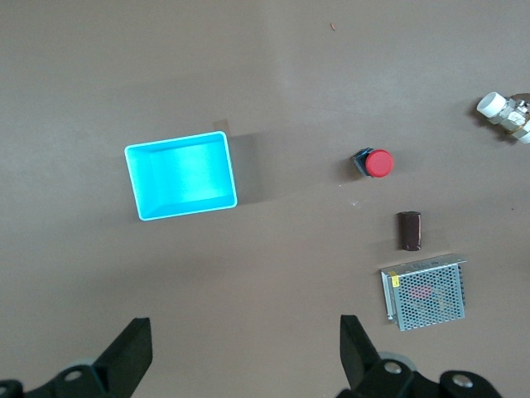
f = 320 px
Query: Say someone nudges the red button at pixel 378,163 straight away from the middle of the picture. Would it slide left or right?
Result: right
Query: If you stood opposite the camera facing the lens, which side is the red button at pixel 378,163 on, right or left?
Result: left
